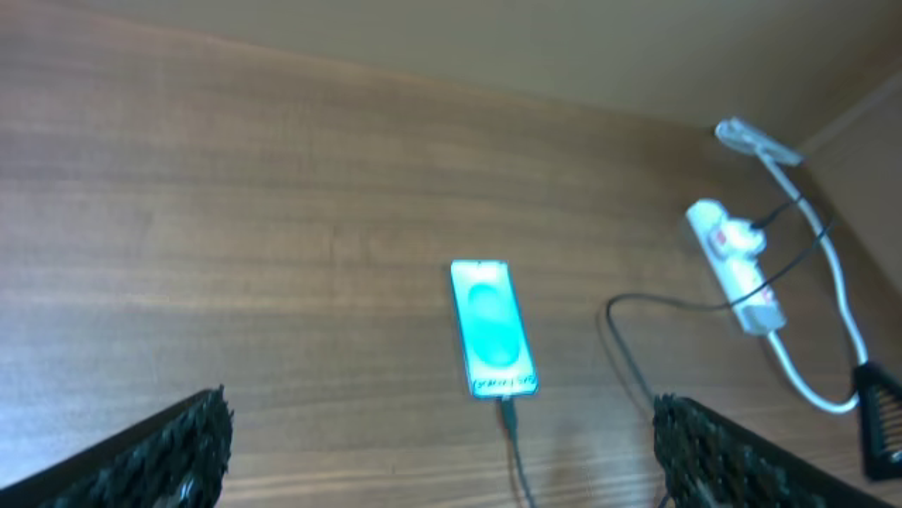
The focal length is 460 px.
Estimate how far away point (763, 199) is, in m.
0.801
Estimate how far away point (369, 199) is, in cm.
50.9
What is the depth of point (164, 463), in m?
0.075
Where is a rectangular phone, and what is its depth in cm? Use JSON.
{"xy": [502, 376], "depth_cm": 43.8}
